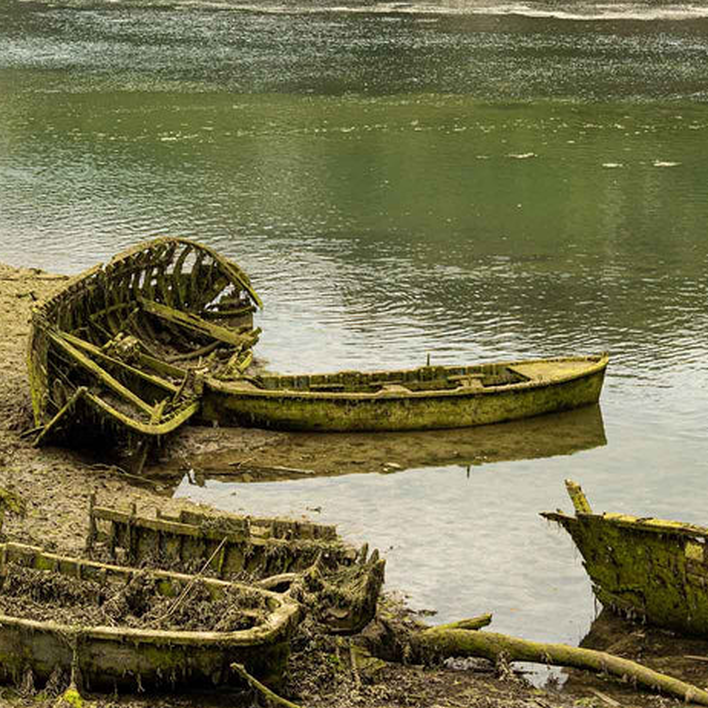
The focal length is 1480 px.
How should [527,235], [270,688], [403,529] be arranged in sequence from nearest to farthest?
[270,688] < [403,529] < [527,235]

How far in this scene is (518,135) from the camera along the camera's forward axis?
37887mm

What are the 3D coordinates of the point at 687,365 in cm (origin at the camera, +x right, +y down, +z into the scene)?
(540, 19, 2399)

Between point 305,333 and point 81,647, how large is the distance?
13129mm

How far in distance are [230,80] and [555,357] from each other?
78.1ft

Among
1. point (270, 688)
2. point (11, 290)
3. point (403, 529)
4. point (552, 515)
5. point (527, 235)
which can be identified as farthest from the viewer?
point (527, 235)

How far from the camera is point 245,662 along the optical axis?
1210 centimetres

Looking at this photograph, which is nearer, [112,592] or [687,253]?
[112,592]

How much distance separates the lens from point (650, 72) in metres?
45.7

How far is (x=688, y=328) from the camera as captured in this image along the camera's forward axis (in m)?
25.6

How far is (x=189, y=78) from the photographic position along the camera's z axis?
44.3 meters

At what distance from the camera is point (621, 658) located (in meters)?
14.1

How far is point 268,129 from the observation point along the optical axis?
125 ft

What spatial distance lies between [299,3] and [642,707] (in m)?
50.9

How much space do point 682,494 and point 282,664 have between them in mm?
8539

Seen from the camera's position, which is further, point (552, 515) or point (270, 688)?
point (552, 515)

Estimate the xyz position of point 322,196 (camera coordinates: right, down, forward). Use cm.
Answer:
(-70, -349, 3276)

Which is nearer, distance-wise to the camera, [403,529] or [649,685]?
[649,685]

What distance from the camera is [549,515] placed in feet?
48.5

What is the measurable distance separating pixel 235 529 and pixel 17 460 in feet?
18.5

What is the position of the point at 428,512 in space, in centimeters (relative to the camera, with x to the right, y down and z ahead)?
(93, 198, 1851)

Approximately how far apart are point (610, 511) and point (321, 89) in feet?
85.7

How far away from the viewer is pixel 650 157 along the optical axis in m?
36.1
